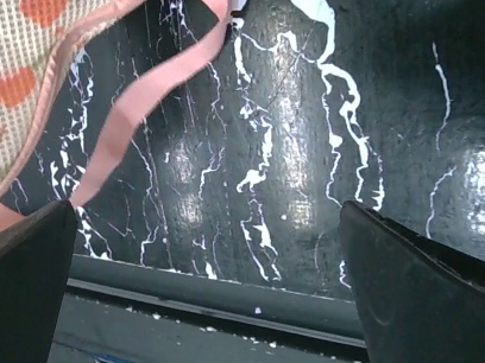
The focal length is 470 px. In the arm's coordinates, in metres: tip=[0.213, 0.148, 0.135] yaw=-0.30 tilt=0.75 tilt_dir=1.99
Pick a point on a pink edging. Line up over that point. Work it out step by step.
Pink edging: at (115, 10)
Spot straight below the gripper: (327, 120)
Gap right in the image ≈ -0.086 m
Gap up in the image ≈ 0.058 m
Image right, in the arm's axes = (cos(yaw), sin(yaw)) = (cos(-0.30), sin(-0.30)) = (0.955, -0.296)
Image up, in the arm's axes = (-sin(yaw), cos(yaw)) = (0.296, 0.955)
Move = gap right · image right + gap up · image up = -0.086 · (0.955, -0.296) + 0.058 · (0.296, 0.955) = (-0.065, 0.081) m
Target = tip + move = (0.213, 0.148) + (-0.065, 0.081) = (0.148, 0.229) m
Length of the move = √((-0.065)² + 0.081²) = 0.104 m
Already lined up (within 0.02 m)? 0.104 ≥ 0.02, so no
